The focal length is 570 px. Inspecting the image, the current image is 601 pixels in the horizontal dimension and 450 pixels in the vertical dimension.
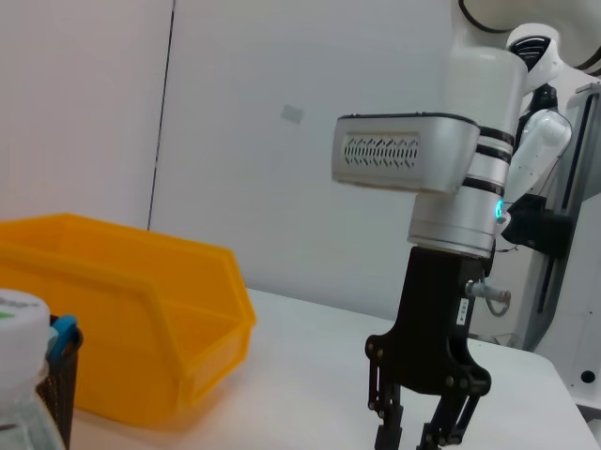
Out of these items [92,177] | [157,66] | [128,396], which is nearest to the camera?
[128,396]

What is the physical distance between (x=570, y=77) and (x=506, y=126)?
7.088 feet

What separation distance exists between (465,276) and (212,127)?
0.567m

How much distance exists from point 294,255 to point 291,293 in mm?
58

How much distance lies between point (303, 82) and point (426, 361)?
1.760ft

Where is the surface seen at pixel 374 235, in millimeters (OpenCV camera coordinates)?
(114, 12, 818)

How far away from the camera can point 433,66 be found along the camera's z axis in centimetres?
77.3

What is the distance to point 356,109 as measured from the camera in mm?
799

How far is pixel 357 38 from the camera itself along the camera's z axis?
0.785m

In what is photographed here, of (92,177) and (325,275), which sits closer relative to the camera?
(92,177)

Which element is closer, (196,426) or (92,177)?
(196,426)

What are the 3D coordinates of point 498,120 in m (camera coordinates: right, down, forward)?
(0.126, -0.067, 0.357)

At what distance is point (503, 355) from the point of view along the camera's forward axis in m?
0.726

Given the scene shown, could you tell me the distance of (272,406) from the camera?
1.632ft

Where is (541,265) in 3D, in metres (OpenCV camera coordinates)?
(0.873, 0.136, 2.042)

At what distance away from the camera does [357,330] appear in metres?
0.730

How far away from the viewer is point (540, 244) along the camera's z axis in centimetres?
197.0

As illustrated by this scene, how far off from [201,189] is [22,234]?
14.74 inches

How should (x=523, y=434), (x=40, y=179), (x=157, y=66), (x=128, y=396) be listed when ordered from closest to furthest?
1. (x=128, y=396)
2. (x=523, y=434)
3. (x=40, y=179)
4. (x=157, y=66)

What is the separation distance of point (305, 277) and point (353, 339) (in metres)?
0.174

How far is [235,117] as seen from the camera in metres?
0.834

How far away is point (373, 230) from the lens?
2.680 feet

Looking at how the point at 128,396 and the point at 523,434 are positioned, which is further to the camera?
the point at 523,434
